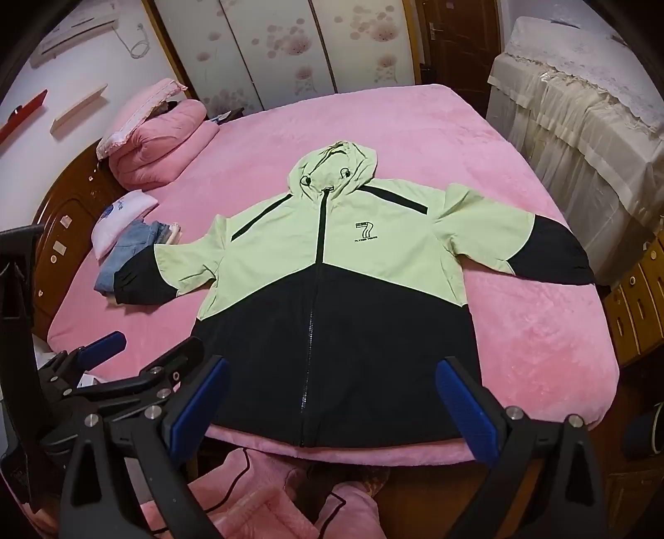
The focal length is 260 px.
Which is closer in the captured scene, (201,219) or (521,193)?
(521,193)

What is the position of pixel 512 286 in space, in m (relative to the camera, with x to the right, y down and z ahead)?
(0.315, 0.008, 0.361)

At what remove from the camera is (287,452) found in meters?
0.33

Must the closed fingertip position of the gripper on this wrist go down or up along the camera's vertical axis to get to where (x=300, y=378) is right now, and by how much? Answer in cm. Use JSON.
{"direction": "down", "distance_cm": 10.9}

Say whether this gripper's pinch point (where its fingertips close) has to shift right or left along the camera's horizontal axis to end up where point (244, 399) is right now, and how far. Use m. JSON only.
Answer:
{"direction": "left", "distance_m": 0.142}

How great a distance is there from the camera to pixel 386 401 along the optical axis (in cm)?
31.8

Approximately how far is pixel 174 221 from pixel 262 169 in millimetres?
360

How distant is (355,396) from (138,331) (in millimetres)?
561

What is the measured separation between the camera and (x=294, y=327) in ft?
1.35

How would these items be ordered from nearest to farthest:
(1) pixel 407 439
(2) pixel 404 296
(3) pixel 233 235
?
(1) pixel 407 439
(2) pixel 404 296
(3) pixel 233 235

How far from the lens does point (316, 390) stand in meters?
0.35

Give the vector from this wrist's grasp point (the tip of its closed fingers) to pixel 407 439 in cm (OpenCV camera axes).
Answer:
(10.2, 17.9, 15.7)

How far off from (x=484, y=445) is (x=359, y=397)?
0.928ft

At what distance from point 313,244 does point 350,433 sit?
357 millimetres

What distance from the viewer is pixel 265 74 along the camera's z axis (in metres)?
1.50

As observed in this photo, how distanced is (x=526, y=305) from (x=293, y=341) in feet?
1.32

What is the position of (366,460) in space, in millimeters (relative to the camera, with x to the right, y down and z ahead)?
(51, 259, 300)

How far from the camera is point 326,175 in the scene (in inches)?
24.19

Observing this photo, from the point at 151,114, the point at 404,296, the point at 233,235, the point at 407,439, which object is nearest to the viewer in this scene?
the point at 407,439

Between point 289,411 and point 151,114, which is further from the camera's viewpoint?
point 151,114

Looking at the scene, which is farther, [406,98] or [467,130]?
[406,98]

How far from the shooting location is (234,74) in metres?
1.47

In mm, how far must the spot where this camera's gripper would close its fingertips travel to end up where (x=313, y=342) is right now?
268

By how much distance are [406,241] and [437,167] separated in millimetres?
285

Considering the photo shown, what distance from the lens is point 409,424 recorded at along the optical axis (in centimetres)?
29.6

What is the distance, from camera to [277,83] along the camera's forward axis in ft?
5.19

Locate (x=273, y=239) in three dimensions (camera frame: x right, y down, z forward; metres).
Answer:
(-0.126, -0.092, 0.537)
